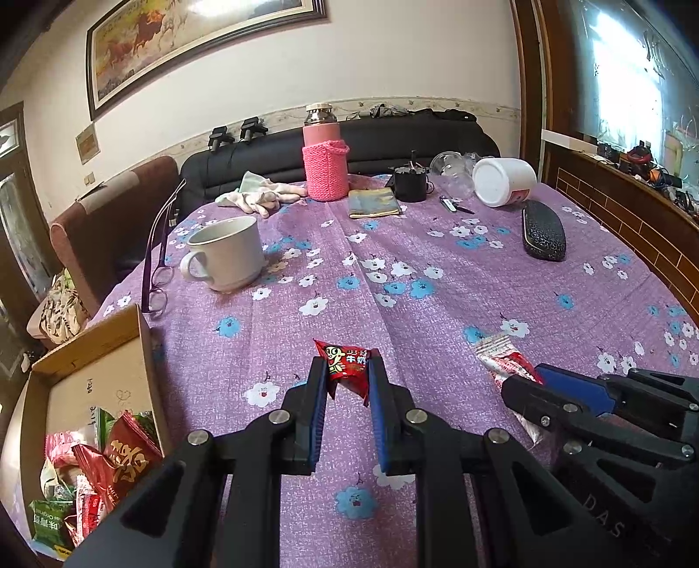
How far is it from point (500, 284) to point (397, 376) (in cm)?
15.5

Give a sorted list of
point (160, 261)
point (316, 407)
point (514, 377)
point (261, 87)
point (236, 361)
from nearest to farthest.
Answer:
point (316, 407) < point (514, 377) < point (236, 361) < point (160, 261) < point (261, 87)

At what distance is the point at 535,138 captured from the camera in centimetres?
107.9

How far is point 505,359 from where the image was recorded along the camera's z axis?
128 millimetres

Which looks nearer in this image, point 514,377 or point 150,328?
point 514,377

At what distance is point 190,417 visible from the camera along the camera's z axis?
167mm

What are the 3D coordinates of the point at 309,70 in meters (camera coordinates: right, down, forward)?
(-0.220, -1.295, 1.146)

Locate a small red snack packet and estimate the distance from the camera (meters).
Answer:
(347, 365), 0.114 meters

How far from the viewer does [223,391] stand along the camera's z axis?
186 millimetres

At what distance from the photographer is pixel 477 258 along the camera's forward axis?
0.928 ft

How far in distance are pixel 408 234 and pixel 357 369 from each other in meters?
0.27

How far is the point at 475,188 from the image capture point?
41.6 cm

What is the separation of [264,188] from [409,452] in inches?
22.54

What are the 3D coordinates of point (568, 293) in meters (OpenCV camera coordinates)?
(0.245, 0.000, 0.224)

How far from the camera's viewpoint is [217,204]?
53.5 centimetres

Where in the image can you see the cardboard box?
[94, 349]

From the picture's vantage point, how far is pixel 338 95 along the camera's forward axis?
1252 mm

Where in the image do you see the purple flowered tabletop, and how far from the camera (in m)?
[437, 271], 0.273 m

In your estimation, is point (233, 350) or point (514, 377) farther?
point (233, 350)

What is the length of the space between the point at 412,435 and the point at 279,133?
62.64 inches
